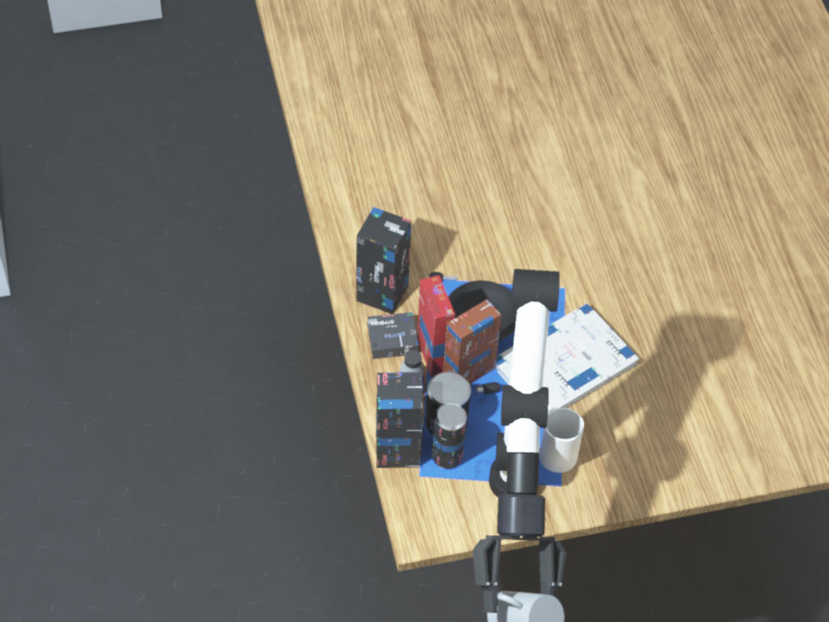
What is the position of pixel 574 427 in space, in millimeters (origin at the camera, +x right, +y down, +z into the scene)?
(273, 198, 3043)

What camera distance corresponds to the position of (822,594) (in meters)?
3.695

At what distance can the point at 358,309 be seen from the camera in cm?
325.4

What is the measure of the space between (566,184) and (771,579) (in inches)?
37.82

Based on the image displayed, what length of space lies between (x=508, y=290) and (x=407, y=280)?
185 millimetres

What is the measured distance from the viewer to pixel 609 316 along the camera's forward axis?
326.2 centimetres

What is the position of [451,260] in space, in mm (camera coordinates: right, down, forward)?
(69, -94, 3327)

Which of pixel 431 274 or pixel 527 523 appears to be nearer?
pixel 527 523

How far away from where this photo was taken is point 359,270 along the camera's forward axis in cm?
318.3

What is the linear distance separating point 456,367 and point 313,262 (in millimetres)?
1131

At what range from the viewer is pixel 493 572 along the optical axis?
2.658 meters

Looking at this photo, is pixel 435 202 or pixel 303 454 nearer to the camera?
pixel 435 202

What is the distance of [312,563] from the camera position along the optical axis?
370.2cm

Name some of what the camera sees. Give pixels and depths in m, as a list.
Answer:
- box [383,260]: 3.130 m

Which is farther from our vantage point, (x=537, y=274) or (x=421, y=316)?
(x=421, y=316)

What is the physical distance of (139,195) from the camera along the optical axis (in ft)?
13.982

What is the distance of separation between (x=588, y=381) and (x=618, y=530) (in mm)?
714

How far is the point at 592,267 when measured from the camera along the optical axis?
3.327 m
